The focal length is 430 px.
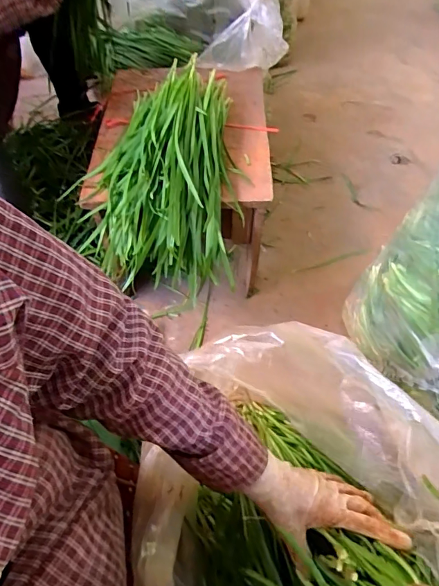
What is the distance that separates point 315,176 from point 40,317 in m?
0.957

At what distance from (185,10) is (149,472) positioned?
4.100ft

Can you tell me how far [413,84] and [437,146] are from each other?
35.9 centimetres

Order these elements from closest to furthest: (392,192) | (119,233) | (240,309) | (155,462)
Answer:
(155,462) < (119,233) < (240,309) < (392,192)

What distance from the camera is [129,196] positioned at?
66.0cm

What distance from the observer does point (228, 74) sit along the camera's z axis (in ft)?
3.029

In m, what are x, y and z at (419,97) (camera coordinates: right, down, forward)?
(0.634, -0.619, 1.347)

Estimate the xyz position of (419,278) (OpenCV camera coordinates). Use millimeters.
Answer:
(259, -18, 553)

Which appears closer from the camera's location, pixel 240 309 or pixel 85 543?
pixel 85 543

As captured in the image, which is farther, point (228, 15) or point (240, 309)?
point (228, 15)

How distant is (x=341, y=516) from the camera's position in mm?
457

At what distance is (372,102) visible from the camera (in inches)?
53.10

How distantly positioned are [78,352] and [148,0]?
126.8 cm

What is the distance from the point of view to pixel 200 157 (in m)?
0.695

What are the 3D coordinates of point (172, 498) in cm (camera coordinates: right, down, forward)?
(-5.4, 23.2, 48.2)

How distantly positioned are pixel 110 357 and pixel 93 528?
149 millimetres

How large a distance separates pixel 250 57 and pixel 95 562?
2.900 ft

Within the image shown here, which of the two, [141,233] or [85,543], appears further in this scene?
[141,233]

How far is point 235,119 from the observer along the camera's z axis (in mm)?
829

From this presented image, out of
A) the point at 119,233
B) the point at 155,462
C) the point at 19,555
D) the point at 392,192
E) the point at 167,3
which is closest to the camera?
the point at 19,555

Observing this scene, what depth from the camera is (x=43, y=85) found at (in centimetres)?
150.3

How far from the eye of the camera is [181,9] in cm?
123.1

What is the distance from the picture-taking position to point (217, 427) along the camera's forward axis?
436 millimetres
